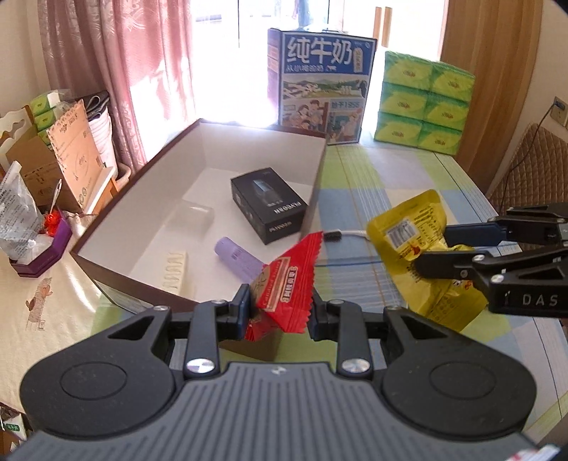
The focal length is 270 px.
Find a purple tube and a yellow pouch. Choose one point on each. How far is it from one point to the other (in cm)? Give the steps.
Purple tube: at (238, 259), depth ≈ 35.7 cm
Yellow pouch: at (412, 231), depth ≈ 17.7 cm
Gap in the image plane ≈ 15.9 cm
Depth gap = 35.7 − 17.7 = 18.0 cm
Total distance = √(gap in the image plane² + depth gap²) = √(15.9² + 18.0²) = 24.0 cm
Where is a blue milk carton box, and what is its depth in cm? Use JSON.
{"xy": [321, 85], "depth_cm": 50.7}
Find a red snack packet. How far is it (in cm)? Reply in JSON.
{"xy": [289, 284], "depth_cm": 11.6}
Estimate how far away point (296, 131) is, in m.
0.439
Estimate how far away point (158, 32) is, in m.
1.048
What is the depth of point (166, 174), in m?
0.408
